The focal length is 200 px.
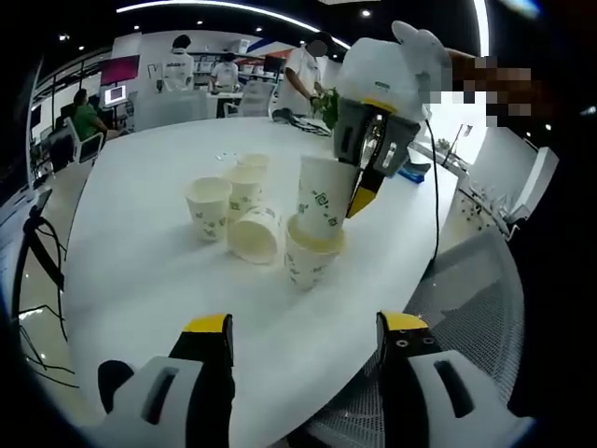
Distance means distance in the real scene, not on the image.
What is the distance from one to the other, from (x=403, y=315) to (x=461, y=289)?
0.323m

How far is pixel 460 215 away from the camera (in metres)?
2.648

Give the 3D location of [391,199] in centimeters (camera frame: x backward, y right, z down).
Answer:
(-57.4, 27.6, -7.4)

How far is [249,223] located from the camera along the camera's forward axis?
0.813 feet

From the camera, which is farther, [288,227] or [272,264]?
[272,264]

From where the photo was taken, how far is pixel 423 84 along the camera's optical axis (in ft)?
0.295

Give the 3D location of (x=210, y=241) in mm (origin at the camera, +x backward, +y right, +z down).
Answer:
(-290, -149, 30)

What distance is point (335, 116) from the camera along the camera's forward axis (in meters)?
0.802

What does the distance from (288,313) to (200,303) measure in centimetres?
11.6

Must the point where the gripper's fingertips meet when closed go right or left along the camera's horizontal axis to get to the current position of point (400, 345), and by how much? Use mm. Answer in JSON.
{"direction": "right", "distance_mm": 47}

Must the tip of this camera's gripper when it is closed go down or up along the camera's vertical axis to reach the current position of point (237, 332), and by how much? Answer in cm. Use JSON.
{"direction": "down", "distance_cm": 7.9}

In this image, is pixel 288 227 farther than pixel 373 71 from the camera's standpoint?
Yes

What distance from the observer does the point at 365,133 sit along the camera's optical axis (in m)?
0.178

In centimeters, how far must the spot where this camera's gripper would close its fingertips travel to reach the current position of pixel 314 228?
10.2

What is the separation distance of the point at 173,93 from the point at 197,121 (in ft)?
0.758

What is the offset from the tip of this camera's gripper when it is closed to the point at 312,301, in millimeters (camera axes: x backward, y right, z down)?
(-131, 14, 58)

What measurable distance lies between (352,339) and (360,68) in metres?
0.284

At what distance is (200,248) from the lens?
0.277 meters

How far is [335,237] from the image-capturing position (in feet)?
0.737

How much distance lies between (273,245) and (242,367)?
164 millimetres

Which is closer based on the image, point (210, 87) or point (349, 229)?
point (349, 229)

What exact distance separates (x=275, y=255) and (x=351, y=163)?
0.597 feet

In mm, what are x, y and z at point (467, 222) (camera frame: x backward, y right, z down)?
(-2522, 2839, -3)

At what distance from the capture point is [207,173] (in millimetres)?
458

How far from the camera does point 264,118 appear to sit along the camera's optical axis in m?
1.147

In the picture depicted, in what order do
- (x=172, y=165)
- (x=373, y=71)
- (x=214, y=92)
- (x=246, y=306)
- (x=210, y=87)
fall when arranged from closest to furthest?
1. (x=373, y=71)
2. (x=246, y=306)
3. (x=172, y=165)
4. (x=214, y=92)
5. (x=210, y=87)

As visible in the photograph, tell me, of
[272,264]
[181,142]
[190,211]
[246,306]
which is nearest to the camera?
[246,306]
